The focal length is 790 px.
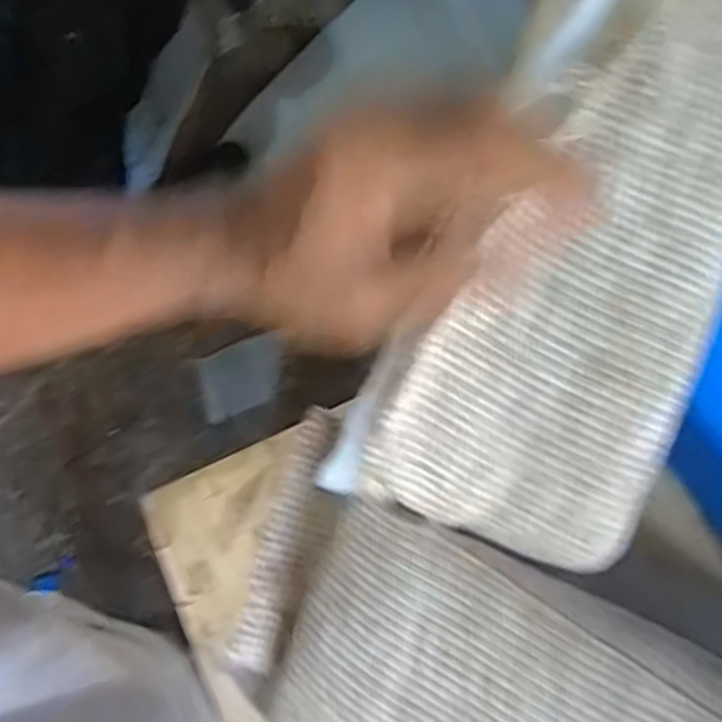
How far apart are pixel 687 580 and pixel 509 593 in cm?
46.0

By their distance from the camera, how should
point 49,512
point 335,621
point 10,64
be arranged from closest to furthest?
1. point 335,621
2. point 10,64
3. point 49,512

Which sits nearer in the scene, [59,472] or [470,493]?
[470,493]

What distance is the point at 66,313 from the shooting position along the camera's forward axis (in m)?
0.360

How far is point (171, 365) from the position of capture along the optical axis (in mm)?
1458

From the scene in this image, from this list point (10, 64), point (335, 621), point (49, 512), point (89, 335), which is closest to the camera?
point (89, 335)

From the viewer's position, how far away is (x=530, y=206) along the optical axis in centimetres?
36.9

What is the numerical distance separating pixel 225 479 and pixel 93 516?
1.875ft

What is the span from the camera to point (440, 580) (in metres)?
0.406

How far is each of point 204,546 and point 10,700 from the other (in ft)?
1.796

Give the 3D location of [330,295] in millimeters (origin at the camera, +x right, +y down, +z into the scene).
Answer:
(-12, -25, 299)

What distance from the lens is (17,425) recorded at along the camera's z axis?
140.2 centimetres

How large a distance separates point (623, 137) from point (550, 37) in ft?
0.193

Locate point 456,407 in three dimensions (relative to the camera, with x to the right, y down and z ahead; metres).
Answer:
(0.045, 0.022, 0.386)

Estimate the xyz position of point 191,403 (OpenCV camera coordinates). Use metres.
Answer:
(-0.310, 0.076, 1.426)

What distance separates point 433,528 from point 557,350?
11.0 centimetres

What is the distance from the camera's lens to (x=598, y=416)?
1.271ft

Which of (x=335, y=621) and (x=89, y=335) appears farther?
(x=335, y=621)

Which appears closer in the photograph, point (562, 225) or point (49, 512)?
point (562, 225)

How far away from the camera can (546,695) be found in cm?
39.1

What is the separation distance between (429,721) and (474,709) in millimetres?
23

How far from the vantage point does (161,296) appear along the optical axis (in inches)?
13.70

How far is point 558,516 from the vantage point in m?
0.396
